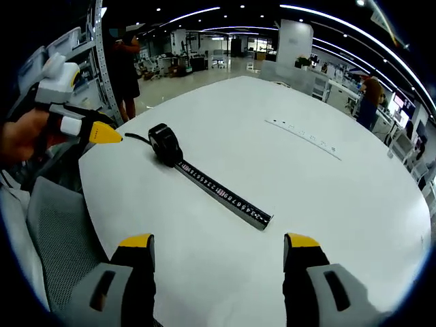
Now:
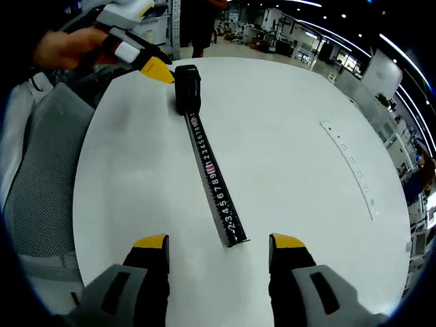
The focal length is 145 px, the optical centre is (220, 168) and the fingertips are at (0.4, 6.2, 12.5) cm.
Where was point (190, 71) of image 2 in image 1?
[164, 131]
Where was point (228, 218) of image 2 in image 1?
[252, 213]
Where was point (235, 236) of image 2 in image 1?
[264, 220]
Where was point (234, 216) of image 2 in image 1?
[255, 209]
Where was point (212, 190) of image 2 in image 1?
[232, 203]
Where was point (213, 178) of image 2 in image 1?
[227, 197]
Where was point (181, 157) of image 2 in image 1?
[194, 196]
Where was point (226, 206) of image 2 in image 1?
[246, 207]
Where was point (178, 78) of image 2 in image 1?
[157, 140]
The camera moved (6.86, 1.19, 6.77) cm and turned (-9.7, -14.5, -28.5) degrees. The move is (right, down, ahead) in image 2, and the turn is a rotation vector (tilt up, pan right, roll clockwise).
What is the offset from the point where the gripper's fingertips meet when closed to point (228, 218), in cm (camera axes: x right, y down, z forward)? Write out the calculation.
Match in image 1: (252, 213)
Lens distortion: small
Without the rotation = (252, 213) rotated by (9.7, 14.5, 28.5) degrees = (269, 209)
Disparity in x = 269 - 228 = 41 px
Pixels from centre = 269 - 220 = 49 px
Depth = (focal length × move right - pixels from centre × move ahead) / disparity = (145 × 6.86 - 49 × 6.77) / 41 = (994.7 - 331.73) / 41 = 662.97 / 41 = 16.2 cm
Right of the camera ≈ 0.9 cm
Down from the camera ≈ 5.9 cm
From the fingertips = (right, down, depth) - fingertips = (0.9, 5.9, 16.2) - (0.4, 6.2, 12.5) = (0.5, -0.3, 3.7) cm
If I closed now, would that point be between the fingertips? no
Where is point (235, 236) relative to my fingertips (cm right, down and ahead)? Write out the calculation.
Match in image 1: (264, 220)
Lens distortion: small
Without the rotation = (264, 220) rotated by (9.7, 14.5, 28.5) degrees = (276, 222)
Disparity in x = 276 - 235 = 41 px
Pixels from centre = 276 - 220 = 56 px
Depth = (focal length × move right - pixels from centre × move ahead) / disparity = (145 × 6.86 - 56 × 6.77) / 41 = (994.7 - 379.12) / 41 = 615.58 / 41 = 15.0 cm
Right of the camera ≈ 1.7 cm
Down from the camera ≈ 7.7 cm
From the fingertips = (right, down, depth) - fingertips = (1.7, 7.7, 15.0) - (0.4, 6.2, 12.5) = (1.3, 1.5, 2.5) cm
If I closed now, would that point be between the fingertips? no
